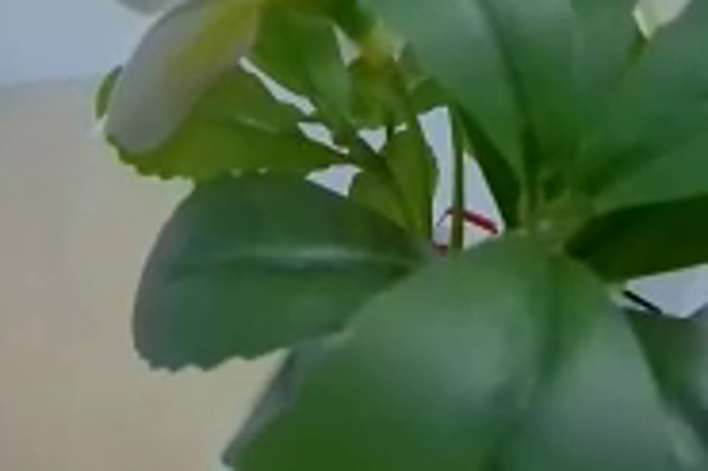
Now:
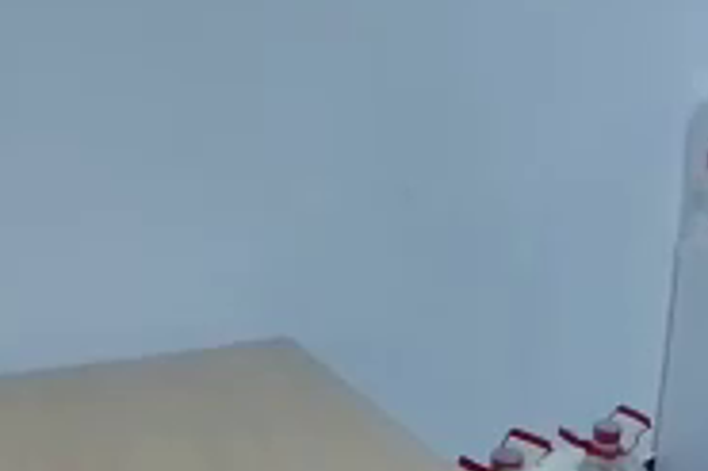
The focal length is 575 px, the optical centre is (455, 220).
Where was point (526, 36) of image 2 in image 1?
out of view
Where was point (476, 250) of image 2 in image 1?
out of view
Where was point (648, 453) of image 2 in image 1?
hidden
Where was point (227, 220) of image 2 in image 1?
out of view
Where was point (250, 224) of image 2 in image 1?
out of view
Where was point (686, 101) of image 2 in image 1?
out of view
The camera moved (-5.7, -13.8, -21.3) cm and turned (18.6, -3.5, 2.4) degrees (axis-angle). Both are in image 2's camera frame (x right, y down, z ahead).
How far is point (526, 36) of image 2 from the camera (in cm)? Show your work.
Same point in image 1: out of view, so can't triangulate
Depth by eye ≈ 122.4 cm
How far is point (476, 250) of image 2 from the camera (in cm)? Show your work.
Same point in image 1: out of view, so can't triangulate
Depth by eye ≈ 120.6 cm
